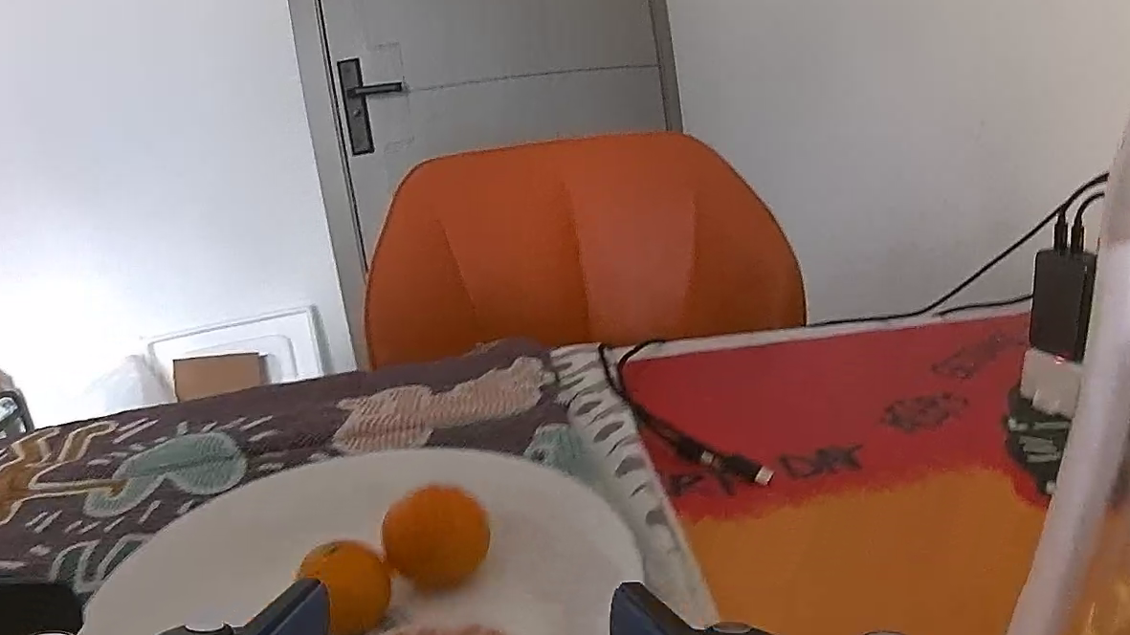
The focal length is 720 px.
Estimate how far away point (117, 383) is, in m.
1.62
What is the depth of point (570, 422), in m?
0.41
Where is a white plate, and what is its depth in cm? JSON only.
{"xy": [564, 552], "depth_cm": 25.5}
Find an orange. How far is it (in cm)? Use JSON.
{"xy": [435, 535], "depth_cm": 27.4}
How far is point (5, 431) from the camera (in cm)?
169.5
